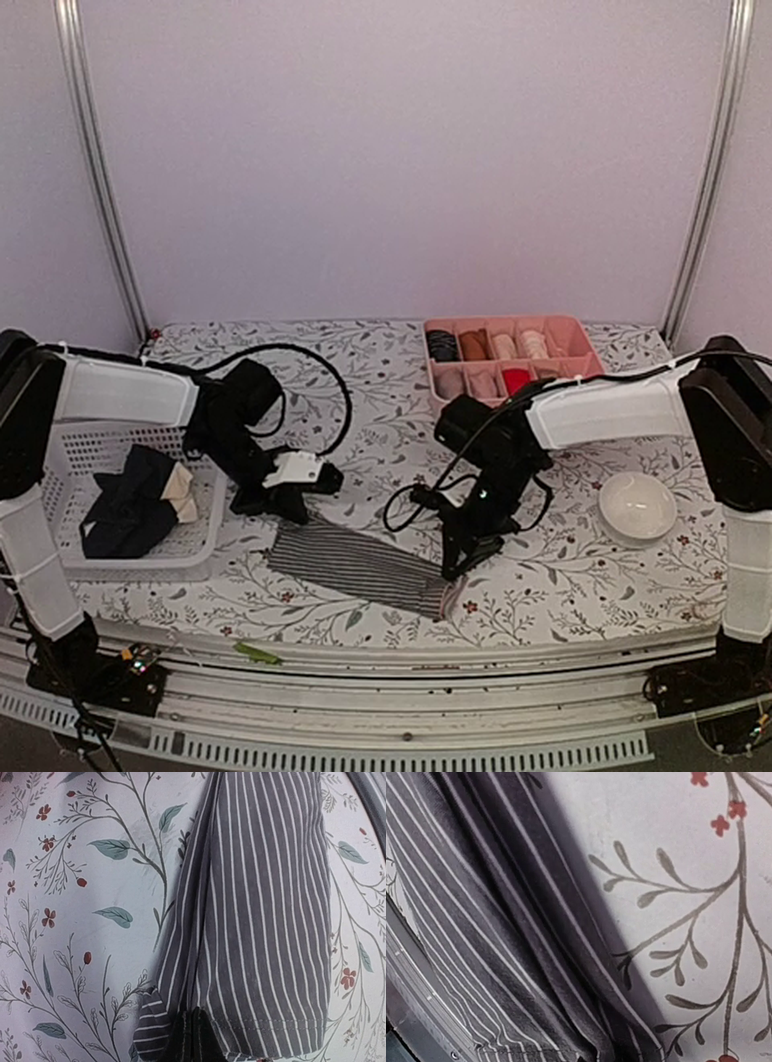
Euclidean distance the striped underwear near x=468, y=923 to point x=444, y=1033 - 22.4 cm
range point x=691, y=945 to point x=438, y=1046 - 34.2 cm
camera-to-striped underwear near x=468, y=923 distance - 8.2 cm
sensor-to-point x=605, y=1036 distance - 8.3 cm
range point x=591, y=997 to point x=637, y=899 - 3.1 cm
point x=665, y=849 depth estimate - 6.4 cm
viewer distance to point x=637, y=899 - 7.4 cm
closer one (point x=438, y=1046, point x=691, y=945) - Point x=691, y=945
